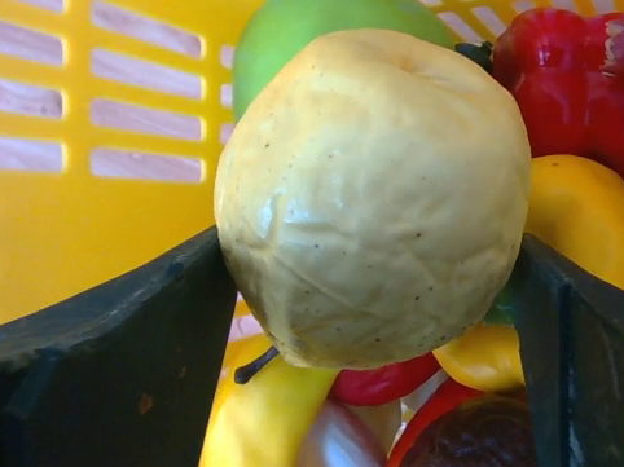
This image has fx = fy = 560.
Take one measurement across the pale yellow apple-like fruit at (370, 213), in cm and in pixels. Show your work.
Actual span: about 7.4 cm
Opposite edges: (364, 369), (379, 29)
Span in the image = sqrt((379 - 364)^2 + (369 - 29)^2) = 340 px
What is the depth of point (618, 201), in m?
0.150
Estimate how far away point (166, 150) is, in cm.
18.4
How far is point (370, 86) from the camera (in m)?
0.105
